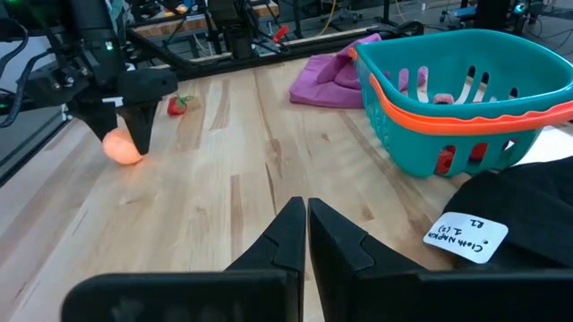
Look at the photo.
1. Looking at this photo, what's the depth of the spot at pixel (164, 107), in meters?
Around 0.566 meters.
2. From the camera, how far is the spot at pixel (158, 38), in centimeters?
Around 162.7 centimeters.
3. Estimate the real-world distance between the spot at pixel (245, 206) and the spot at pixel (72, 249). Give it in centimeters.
Around 17.2 centimeters.
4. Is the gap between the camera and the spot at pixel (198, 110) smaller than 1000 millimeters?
Yes.
